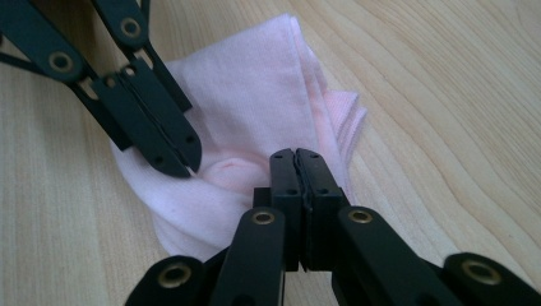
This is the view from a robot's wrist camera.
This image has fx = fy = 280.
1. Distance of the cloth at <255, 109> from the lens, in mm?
around 99 millimeters
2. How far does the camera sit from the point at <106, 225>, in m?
around 0.107 meters
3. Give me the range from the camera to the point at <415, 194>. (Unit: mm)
around 123 millimeters
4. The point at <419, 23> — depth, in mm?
around 171 millimeters
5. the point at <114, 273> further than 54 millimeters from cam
yes
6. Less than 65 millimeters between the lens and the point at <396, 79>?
no
